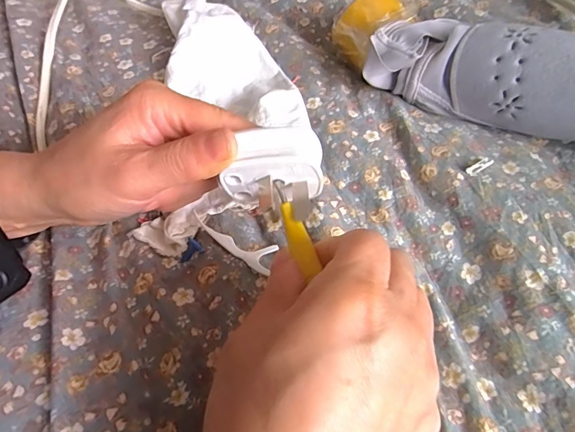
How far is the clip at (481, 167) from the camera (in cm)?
27.6
